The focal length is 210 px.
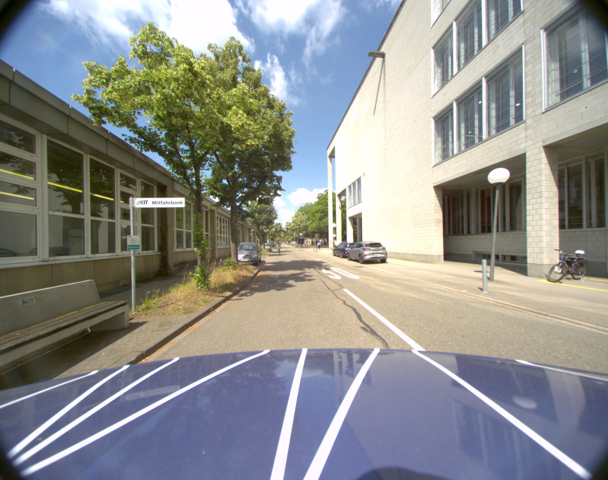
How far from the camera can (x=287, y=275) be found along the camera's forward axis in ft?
36.1

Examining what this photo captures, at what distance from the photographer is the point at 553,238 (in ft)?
25.0

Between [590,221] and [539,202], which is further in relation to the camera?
[590,221]

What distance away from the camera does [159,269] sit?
388 inches

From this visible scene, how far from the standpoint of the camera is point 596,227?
953 centimetres

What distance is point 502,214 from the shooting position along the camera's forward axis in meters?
11.6

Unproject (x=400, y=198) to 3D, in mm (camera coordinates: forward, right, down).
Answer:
(16495, 7369, -3356)

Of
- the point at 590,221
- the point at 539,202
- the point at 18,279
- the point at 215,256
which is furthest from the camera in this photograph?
the point at 215,256

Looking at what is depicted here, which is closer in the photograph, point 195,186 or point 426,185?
point 195,186

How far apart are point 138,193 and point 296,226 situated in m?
44.0

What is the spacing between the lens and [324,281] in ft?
29.5

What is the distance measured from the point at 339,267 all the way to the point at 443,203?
955 cm

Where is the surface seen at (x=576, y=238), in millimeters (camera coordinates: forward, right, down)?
(8590, 10928, -154)

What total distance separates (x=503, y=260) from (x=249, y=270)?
15.7 metres

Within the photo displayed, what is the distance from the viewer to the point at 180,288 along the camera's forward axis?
678 centimetres

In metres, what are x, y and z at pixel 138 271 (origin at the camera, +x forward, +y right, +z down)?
(8.43, -6.60, 1.16)

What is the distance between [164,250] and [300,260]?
1078 cm

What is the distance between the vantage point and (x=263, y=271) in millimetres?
12960

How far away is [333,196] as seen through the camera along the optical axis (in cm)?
4869

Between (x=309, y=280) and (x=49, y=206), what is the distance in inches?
462

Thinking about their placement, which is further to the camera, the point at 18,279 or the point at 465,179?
the point at 465,179

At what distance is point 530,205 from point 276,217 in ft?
94.2

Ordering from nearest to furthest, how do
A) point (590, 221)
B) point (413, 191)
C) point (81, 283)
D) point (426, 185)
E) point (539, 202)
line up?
point (81, 283)
point (539, 202)
point (590, 221)
point (426, 185)
point (413, 191)
